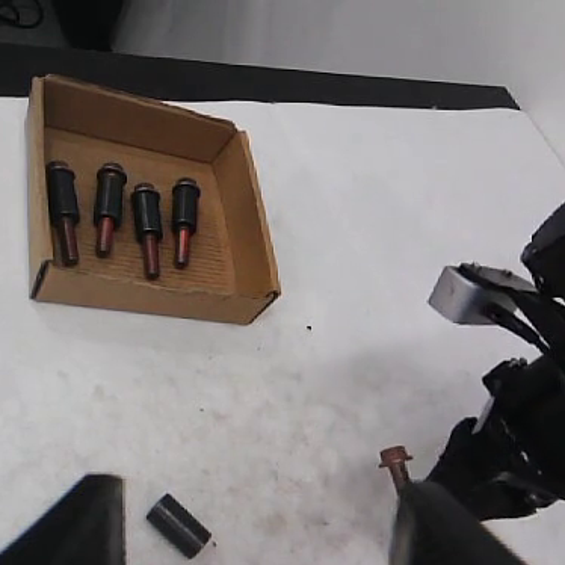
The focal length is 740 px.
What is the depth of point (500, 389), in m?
0.380
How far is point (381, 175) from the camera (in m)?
0.680
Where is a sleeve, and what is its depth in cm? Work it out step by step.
Location: (179, 527)
Endpoints: (155, 503), (201, 548)
Size in the image = √((201 - 155)² + (548 - 503)²) = 64 px
Actual size ≈ 3.4 cm
Depth = focal length × actual size / size in the image = 740 × 3.4 / 64 = 39.3 cm
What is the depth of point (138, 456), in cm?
42.3
